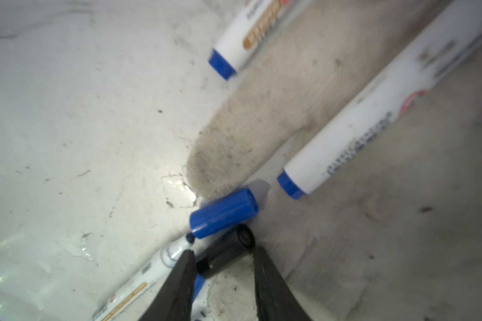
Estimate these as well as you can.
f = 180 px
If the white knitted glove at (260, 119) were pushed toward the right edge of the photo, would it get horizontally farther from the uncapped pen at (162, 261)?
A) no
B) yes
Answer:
B
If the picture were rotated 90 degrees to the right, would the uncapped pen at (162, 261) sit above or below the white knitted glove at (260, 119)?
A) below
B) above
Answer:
B
